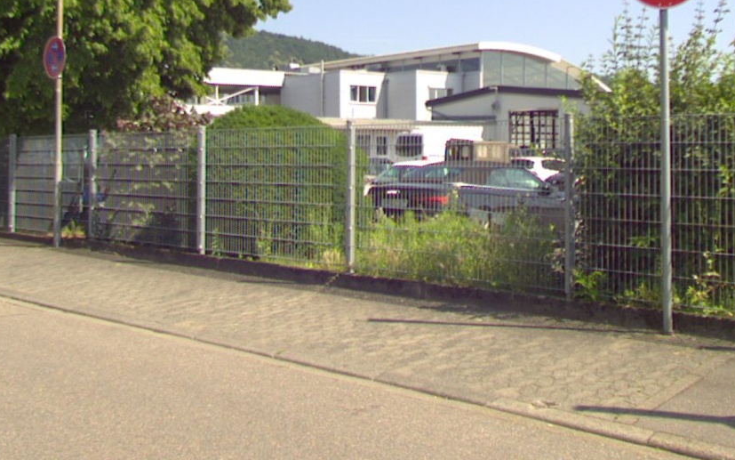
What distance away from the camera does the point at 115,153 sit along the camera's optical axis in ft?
42.8

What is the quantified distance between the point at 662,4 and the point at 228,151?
594 cm

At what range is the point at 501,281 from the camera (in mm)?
8443

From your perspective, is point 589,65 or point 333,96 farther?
point 333,96

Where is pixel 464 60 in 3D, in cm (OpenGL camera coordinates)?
(835, 1431, -7577)

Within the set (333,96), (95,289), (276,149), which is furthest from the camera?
(333,96)

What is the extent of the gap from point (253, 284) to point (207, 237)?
1.36 meters

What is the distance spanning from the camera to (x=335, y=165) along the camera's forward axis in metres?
11.1

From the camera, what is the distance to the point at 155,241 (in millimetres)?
12143

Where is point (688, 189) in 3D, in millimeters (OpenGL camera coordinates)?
(2516, 316, -6973)

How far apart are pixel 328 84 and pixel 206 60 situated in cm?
5558

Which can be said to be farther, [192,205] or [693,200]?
[192,205]

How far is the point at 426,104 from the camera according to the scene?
7363 centimetres

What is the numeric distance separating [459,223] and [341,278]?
1336 mm

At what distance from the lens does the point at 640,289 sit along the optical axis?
24.4ft

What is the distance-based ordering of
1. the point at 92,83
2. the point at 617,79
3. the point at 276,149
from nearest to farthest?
the point at 617,79 < the point at 276,149 < the point at 92,83

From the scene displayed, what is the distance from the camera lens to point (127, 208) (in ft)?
39.5

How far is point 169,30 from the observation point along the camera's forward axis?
16553 mm

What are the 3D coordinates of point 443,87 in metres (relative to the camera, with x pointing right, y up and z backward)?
(6.41, 11.77, -74.76)

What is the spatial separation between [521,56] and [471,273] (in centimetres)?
7120

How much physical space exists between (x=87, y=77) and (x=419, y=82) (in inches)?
2357

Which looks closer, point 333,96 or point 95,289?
point 95,289

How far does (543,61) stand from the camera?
259ft
